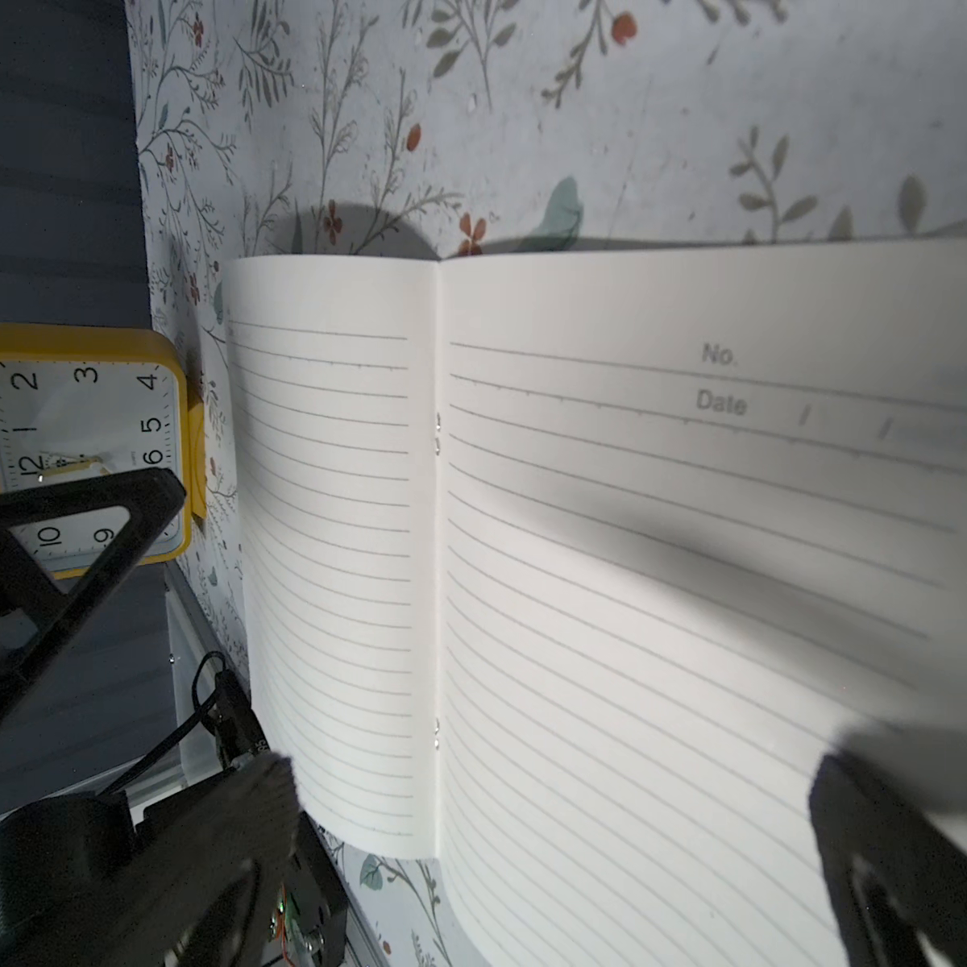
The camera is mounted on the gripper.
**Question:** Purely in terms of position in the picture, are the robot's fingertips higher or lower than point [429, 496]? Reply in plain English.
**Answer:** The robot's fingertips are lower in the picture.

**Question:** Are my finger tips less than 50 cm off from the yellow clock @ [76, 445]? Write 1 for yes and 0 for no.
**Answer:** 1

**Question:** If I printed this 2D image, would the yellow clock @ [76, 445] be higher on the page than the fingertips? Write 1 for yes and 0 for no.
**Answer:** 1.

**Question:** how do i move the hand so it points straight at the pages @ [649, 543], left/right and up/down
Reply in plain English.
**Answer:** Shift it 1.8 cm right and 2.3 cm up.

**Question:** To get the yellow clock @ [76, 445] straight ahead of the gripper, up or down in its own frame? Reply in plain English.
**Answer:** Move the gripper down.

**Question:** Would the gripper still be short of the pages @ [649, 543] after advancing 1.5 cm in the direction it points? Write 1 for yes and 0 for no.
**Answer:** 1

